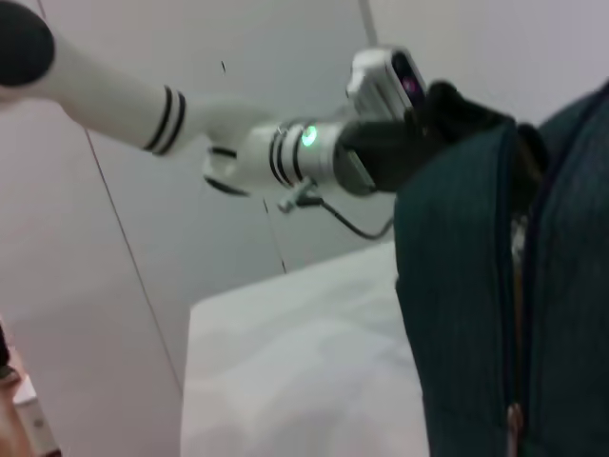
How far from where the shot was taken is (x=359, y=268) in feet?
2.481

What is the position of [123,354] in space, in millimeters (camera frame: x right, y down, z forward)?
(-509, 337, 1573)

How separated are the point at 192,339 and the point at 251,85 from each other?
929mm

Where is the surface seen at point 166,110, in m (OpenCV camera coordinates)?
(-0.125, -0.103, 0.500)

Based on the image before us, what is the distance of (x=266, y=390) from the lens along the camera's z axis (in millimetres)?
488

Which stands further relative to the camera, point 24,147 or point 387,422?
point 24,147

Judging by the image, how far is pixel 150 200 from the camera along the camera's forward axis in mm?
1491

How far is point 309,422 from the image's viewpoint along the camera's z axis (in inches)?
16.65

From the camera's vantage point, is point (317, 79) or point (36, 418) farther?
point (36, 418)

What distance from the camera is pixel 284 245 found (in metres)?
1.529

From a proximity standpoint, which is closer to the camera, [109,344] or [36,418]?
[109,344]

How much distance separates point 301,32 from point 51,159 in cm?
69.7

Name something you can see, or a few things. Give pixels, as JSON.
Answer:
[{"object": "bag", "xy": [467, 315]}]

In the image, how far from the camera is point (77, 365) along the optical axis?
61.77 inches

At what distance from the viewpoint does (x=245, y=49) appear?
142.0 cm

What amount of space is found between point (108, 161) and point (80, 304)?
0.388m

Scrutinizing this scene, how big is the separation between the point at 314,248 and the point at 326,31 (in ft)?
1.798

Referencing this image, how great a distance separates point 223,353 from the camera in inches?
23.06
